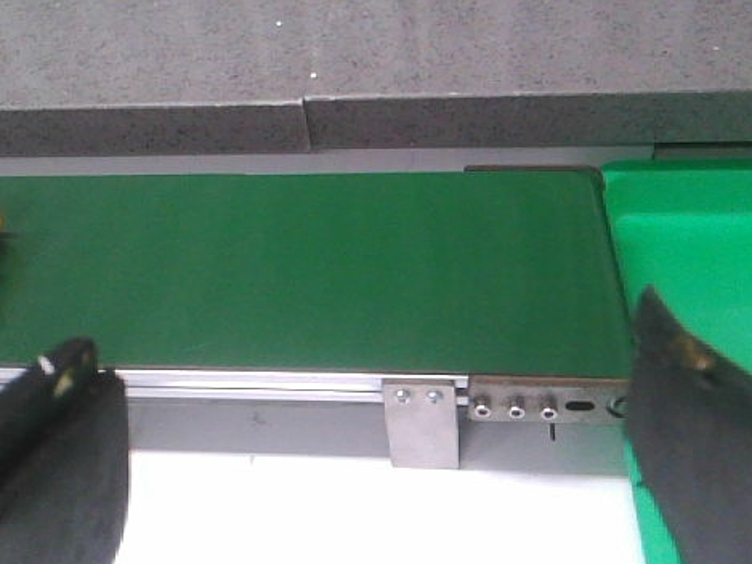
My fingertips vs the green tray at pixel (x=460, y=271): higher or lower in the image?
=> lower
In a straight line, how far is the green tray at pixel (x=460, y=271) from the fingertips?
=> 29.6 centimetres
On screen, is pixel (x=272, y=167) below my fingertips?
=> no
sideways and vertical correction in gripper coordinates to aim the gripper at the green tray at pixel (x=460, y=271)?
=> right 5.0 centimetres, down 12.0 centimetres
